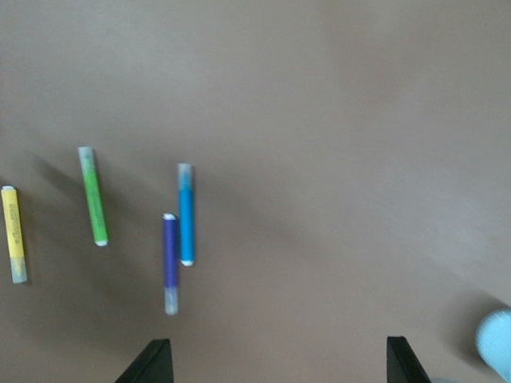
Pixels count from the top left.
Which side of the cup is the inner side, facing the purple marker at pixel 171,224, in the image, left or right?
Answer:
left
Is less or more of the cup found on the photo's right half than on its left half?
Answer:
more
When adding a border on one side to centre the purple marker at pixel 171,224, which side is left without a border, right or left?
Answer:
right
